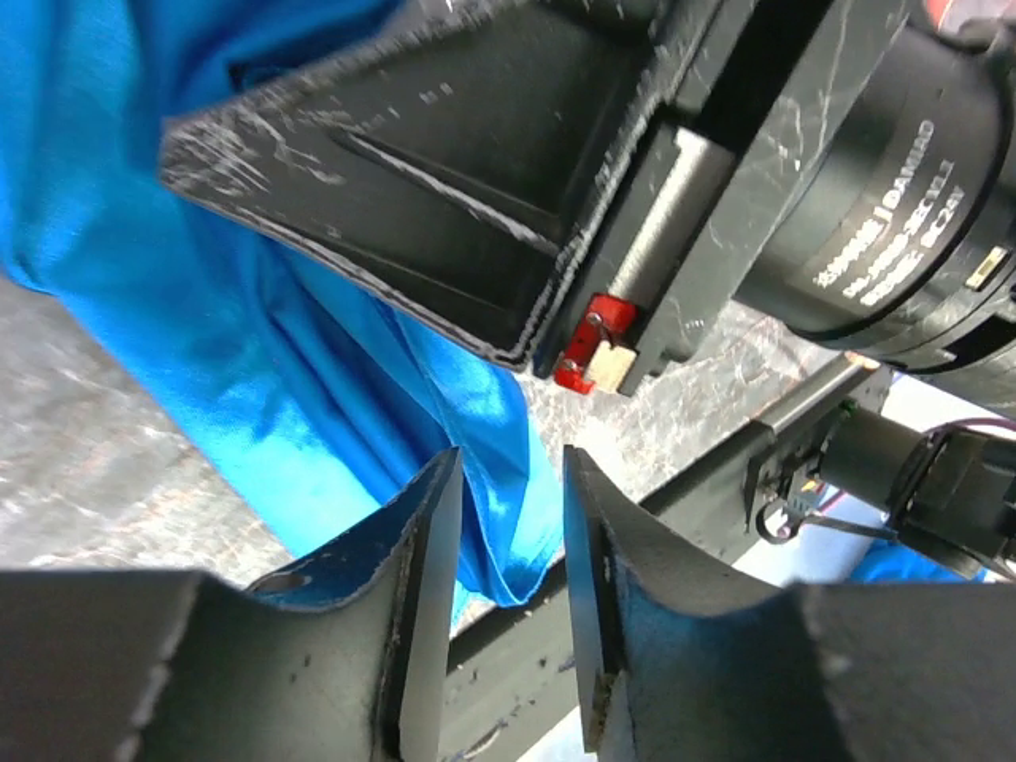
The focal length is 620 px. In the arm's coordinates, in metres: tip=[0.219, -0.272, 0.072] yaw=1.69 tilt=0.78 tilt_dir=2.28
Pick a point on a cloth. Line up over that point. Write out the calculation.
Cloth: pixel (315, 396)
Where the gripper would land: (399, 383)
Error right in the image ≈ -0.023 m
Error up in the image ≈ 0.000 m
Image right, in the arm's axes = (cos(yaw), sin(yaw)) = (cos(1.69), sin(1.69)) = (-0.119, 0.993)
Image up, in the arm's axes = (-sin(yaw), cos(yaw)) = (-0.993, -0.119)
Move = error right × image right + error up × image up = -0.023 × (-0.119, 0.993) + 0.000 × (-0.993, -0.119) = (0.003, -0.023) m
New position = tip + move = (0.219, -0.272) + (0.003, -0.023) = (0.222, -0.295) m
Length of the move = √(0.003² + (-0.023)²) = 0.023 m
Lined up already (within 0.02 m)? 0.023 ≥ 0.02, so no
